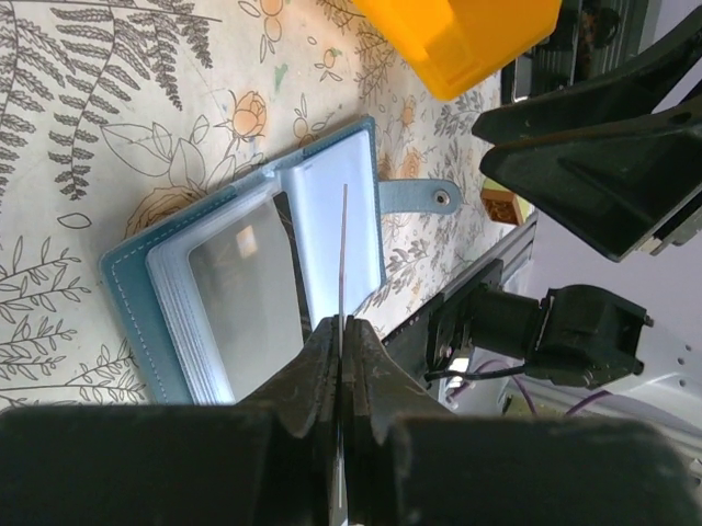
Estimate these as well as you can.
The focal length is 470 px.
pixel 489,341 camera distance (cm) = 46
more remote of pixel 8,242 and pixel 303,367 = pixel 8,242
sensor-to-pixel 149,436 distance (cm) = 3
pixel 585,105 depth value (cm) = 24
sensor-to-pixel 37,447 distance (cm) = 3
